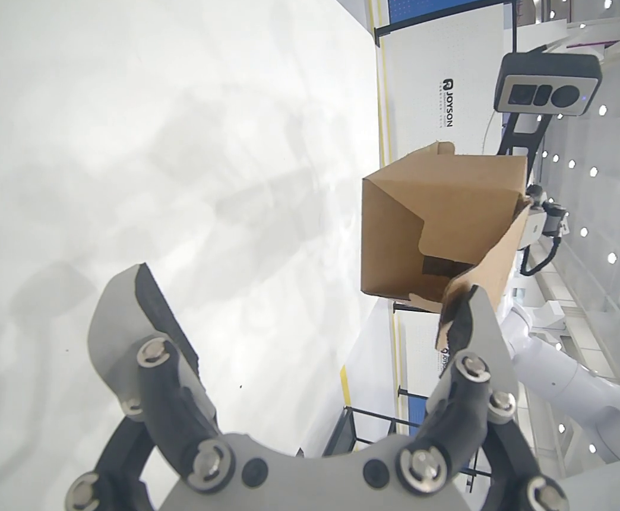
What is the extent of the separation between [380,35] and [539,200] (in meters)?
3.153

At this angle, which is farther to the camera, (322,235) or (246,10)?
(322,235)

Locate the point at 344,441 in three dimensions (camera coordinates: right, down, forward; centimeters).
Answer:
(25.5, 139.6, 201.8)

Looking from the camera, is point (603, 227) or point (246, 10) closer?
point (246, 10)

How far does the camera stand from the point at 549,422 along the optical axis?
150.37 inches

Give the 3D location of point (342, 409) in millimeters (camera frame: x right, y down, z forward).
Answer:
(252, 1199, 2131)

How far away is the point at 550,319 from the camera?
466.0 centimetres

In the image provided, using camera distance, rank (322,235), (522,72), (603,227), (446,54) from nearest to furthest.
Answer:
(522,72) < (322,235) < (446,54) < (603,227)

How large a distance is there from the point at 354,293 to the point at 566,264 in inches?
261.21

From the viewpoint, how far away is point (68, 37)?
0.139 m

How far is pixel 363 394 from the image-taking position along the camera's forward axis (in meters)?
2.534

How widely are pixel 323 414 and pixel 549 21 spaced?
18.494 feet

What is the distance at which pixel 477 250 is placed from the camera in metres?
0.141

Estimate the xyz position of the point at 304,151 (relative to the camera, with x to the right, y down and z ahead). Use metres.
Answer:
(-0.006, -0.130, 0.364)

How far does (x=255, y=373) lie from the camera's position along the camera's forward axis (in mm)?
292

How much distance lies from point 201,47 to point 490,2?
3.081 meters

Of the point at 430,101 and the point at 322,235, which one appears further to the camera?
the point at 430,101

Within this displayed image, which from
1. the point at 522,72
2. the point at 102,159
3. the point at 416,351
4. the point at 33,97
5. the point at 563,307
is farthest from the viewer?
the point at 563,307

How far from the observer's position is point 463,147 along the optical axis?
101.08 inches

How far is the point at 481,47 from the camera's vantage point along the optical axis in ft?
7.479

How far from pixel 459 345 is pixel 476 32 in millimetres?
3145

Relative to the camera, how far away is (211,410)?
0.073 metres

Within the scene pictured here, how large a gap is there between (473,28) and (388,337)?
10.091 feet
